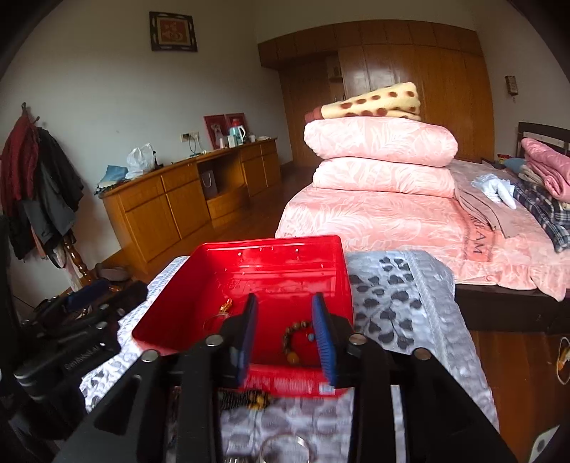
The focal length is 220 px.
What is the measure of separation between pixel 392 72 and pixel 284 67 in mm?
1983

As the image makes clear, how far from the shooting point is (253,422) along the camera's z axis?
16.4 centimetres

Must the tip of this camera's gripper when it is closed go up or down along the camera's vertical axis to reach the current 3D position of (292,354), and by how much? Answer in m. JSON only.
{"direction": "down", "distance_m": 0.094}

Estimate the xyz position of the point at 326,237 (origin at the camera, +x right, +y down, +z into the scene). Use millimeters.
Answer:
(65, -9, 340)

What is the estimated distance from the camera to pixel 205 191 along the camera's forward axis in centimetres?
189.8

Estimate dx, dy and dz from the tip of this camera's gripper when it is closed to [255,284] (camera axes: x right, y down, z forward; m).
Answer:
(-0.052, 0.034, 0.239)

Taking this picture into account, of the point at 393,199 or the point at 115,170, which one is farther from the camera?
the point at 115,170

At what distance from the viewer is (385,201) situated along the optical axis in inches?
29.71

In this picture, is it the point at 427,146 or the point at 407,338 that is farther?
the point at 427,146

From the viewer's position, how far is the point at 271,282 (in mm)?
365

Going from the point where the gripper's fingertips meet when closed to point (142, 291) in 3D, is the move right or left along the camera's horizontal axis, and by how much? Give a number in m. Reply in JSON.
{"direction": "left", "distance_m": 0.115}

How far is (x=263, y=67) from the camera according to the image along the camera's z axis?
2930 millimetres

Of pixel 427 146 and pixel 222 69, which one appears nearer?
pixel 427 146

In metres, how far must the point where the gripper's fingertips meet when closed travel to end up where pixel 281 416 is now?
0.143

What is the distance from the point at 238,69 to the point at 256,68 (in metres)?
0.526

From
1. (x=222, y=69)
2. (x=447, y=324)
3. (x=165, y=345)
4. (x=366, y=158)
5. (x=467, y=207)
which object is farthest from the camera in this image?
(x=222, y=69)

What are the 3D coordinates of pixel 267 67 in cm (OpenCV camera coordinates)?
(-32.4, -316.0, 299.6)

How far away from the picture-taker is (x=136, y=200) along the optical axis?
1279mm

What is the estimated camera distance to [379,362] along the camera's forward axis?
62mm

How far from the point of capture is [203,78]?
6.639 feet

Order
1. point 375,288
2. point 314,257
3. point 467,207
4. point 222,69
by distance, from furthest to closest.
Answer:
point 222,69 > point 467,207 > point 314,257 > point 375,288

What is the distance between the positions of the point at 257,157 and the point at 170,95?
1307 millimetres

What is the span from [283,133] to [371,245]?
144.71 inches

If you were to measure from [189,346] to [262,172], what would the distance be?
2548mm

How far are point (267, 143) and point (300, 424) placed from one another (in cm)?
287.3

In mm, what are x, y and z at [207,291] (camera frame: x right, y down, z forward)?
(-138, 86, 365)

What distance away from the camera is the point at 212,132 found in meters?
2.346
